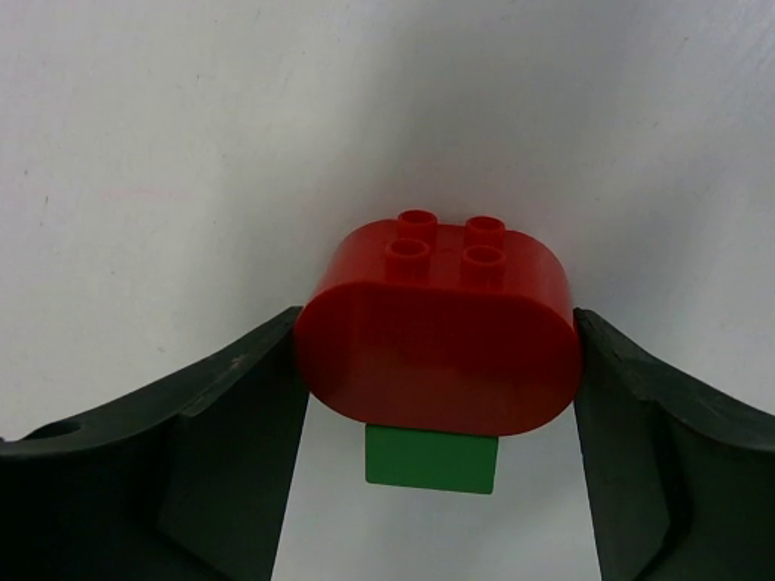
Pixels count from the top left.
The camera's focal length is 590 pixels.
From the camera, how far is the red rounded lego @ (436, 339)?
(a) 6.3 centimeters
(b) 11.9 centimeters
-> (b)
Along its longest axis, how long is the green lego @ (431, 458)?
(a) 5.4 centimeters
(b) 3.0 centimeters
-> (b)
How far is the green lego @ (431, 458) from me, looking through this camera?
(a) 23.2 centimeters
(b) 13.6 centimeters
-> (b)
